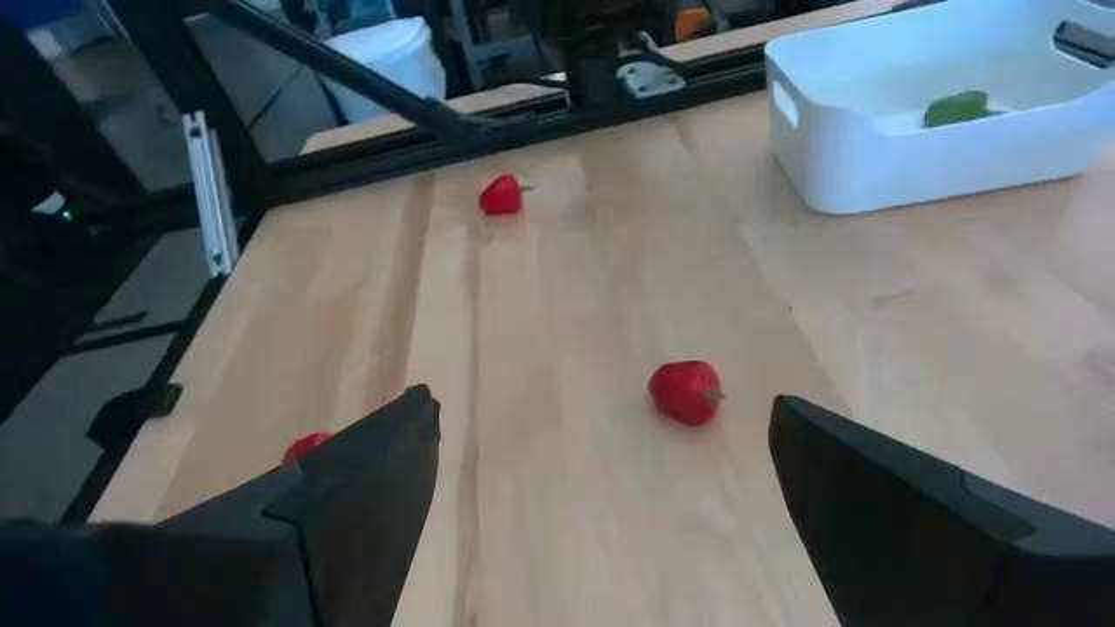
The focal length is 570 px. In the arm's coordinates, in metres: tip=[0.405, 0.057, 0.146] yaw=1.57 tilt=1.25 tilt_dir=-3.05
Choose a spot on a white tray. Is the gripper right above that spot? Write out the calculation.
White tray: at (858, 72)
Spot straight below the gripper: below the picture
Gap right in the picture ≈ 0.198 m
Gap up in the picture ≈ 0.388 m
Picture right, in the arm's axes = (cos(yaw), sin(yaw)) = (cos(1.57), sin(1.57)) = (0.001, 1.000)
Picture up, in the arm's axes = (-sin(yaw), cos(yaw)) = (-1.000, 0.001)
Move = gap right × picture right + gap up × picture up = 0.198 × (0.001, 1.000) + 0.388 × (-1.000, 0.001) = (-0.388, 0.198) m
New position = tip + move = (0.405, 0.057) + (-0.388, 0.198) = (0.017, 0.255) m
Distance to move = √((-0.388)² + 0.198²) = 0.436 m
Lined up (within 0.02 m)? 0.436 ≥ 0.02, so no
